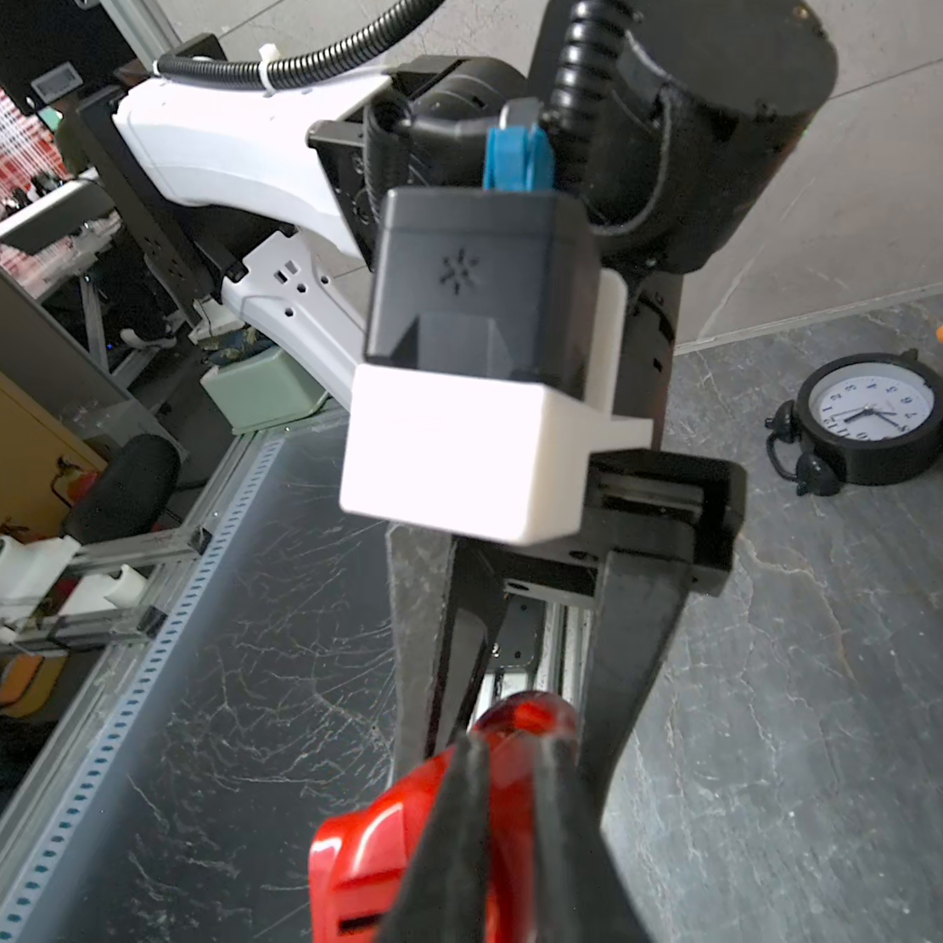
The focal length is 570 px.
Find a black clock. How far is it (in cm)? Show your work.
Location: (872, 418)
Opposite edges: (852, 356), (876, 484)
Size in the image = sqrt((876 - 852)**2 + (484 - 356)**2) = 130 px
True size ~ 10.8 cm
Depth = focal length * true size / size in the image = 570 * 10.8 / 130 = 47.4 cm
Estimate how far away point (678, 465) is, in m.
0.151
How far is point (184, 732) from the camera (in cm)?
55.6
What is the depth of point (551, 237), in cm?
7.8
